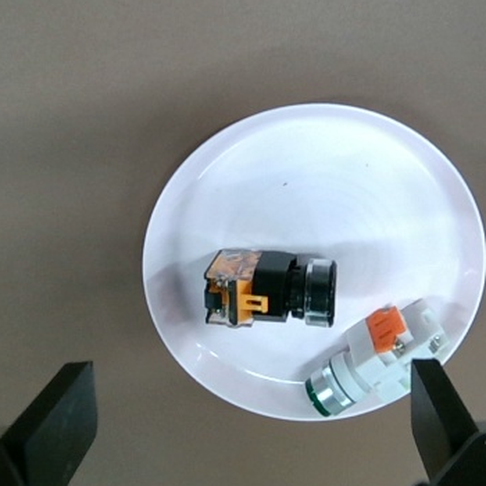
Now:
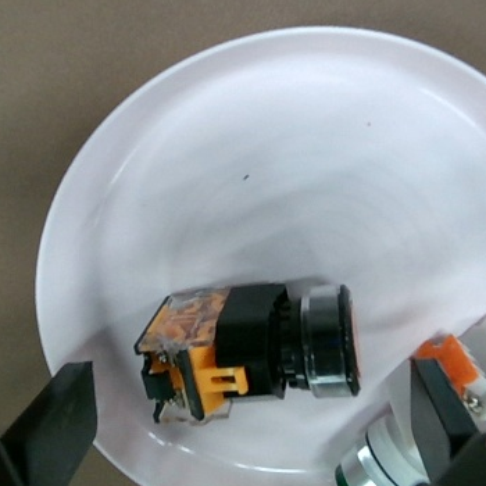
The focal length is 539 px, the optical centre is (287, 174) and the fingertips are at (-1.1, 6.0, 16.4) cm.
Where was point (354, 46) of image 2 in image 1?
[366, 119]
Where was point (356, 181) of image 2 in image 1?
[352, 198]
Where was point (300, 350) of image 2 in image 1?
[303, 294]
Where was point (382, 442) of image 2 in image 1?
[340, 366]
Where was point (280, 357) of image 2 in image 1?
[289, 296]
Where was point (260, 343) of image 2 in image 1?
[279, 285]
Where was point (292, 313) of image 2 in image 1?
[301, 271]
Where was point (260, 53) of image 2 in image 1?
[308, 113]
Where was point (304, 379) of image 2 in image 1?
[302, 312]
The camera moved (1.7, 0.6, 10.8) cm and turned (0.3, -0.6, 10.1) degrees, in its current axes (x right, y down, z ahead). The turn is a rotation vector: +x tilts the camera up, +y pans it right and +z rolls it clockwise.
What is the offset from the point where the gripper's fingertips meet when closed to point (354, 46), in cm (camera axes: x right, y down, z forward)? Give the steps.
In image 1: (366, 119)
Lens distortion: small
With the camera's turn undone = (366, 119) rotated by (-0.3, 0.6, -10.1) degrees = (361, 108)
Disparity in y = 108 - 46 = 62 px
Pixels from centre = 108 - 174 = -66 px
Depth = (focal length × move down - pixels from centre × move ahead) / disparity = (539 × 0.6 - (-66) × 10.8) / 62 = (323.4 - (-712.8)) / 62 = 1036.2 / 62 = 16.7 cm
Right of the camera = (x - centre x) × depth / focal length = (354 - 287) × 16.7 / 539 = 2.1 cm
Down from the camera = (y - centre y) × depth / focal length = (46 - 174) × 16.7 / 539 = -4.0 cm
From the fingertips = (right, down, depth) - fingertips = (2.1, -4.0, 16.7) - (-1.1, 6.0, 16.4) = (3.2, -10.0, 0.3) cm
Between the fingers? no
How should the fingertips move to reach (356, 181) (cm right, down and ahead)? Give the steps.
In image 1: (352, 198)
Lens distortion: small
With the camera's turn undone = (352, 198) rotated by (-0.3, 0.6, -10.1) degrees = (361, 189)
Disparity in y = 189 - 181 = 8 px, too small to triangulate
Estimated depth ≈ 18.6 cm
Right of the camera = (x - centre x) × depth / focal length = (356 - 287) × 18.6 / 539 = 2.4 cm
Down from the camera = (y - centre y) × depth / focal length = (181 - 174) × 18.6 / 539 = 0.2 cm
From the fingertips = (right, down, depth) - fingertips = (2.4, 0.2, 18.6) - (-1.1, 6.0, 16.4) = (3.5, -5.8, 2.2) cm
Between the fingers? no
